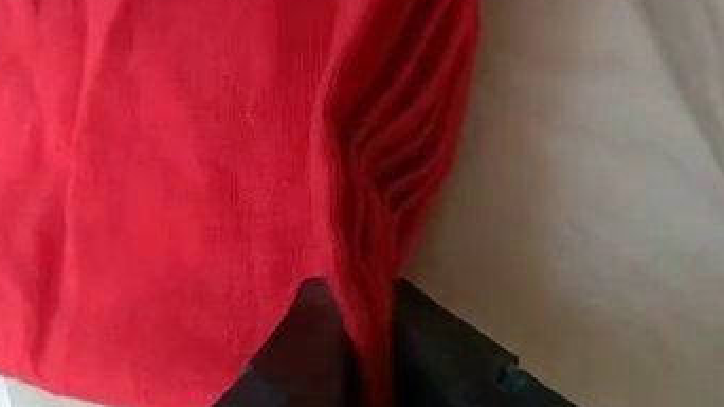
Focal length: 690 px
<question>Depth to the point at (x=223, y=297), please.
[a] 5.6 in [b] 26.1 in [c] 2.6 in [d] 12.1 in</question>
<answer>[a] 5.6 in</answer>
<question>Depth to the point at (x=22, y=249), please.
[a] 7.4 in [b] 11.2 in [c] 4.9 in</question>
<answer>[a] 7.4 in</answer>
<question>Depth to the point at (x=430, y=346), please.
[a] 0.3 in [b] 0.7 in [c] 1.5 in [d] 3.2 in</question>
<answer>[d] 3.2 in</answer>
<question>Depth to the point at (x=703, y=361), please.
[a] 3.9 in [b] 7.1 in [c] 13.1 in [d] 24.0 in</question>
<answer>[a] 3.9 in</answer>
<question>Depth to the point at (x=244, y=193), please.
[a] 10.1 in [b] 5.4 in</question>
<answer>[b] 5.4 in</answer>
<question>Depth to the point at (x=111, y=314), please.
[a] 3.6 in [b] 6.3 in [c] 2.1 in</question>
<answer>[b] 6.3 in</answer>
